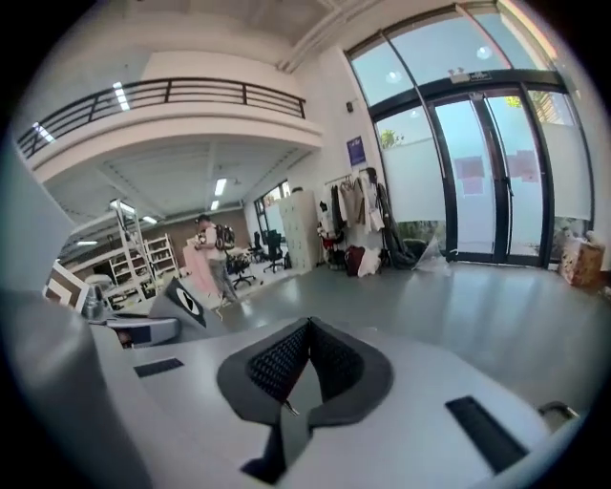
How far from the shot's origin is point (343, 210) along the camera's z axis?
2273 mm

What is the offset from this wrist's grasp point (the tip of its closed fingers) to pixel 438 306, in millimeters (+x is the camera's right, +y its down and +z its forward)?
(1254, 525, 943)

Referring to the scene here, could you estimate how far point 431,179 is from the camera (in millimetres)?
1710

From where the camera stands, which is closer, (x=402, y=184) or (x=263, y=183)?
(x=402, y=184)

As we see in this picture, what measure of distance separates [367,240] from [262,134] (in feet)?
8.01

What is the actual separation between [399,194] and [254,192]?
493.8cm

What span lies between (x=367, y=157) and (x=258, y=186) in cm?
416.6

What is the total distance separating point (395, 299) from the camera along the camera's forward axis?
136.7cm

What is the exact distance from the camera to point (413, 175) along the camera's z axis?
6.232 ft

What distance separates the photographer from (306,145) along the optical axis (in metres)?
2.51

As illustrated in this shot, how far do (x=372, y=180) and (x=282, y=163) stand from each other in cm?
274.2

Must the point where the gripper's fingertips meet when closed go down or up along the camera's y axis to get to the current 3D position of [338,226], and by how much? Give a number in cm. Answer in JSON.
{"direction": "up", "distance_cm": 37.9}

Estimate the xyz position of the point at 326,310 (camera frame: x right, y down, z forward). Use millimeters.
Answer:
(181, 692, 1459)

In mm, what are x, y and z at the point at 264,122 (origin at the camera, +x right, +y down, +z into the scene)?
(-714, -1999, 1863)

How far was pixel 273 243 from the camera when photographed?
379.2 cm

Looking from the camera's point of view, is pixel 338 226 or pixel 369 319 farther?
pixel 338 226

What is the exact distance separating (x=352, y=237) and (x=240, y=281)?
2.74m

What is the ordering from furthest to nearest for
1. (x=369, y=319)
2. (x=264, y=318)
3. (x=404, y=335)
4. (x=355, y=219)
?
(x=355, y=219) > (x=264, y=318) > (x=369, y=319) > (x=404, y=335)

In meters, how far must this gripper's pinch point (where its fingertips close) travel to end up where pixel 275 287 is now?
2.27

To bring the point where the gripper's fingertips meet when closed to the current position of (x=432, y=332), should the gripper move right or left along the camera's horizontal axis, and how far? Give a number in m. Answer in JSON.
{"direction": "right", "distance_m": 0.972}

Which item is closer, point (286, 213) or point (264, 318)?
point (264, 318)

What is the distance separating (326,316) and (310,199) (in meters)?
2.52

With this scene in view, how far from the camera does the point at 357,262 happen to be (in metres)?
2.08

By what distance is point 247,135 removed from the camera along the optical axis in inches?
68.72

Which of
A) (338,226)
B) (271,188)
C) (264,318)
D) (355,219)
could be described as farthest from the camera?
(271,188)

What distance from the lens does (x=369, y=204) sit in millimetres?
1935

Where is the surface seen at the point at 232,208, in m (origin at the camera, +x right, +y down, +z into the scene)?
(-3.042, -1.488, 5.249)
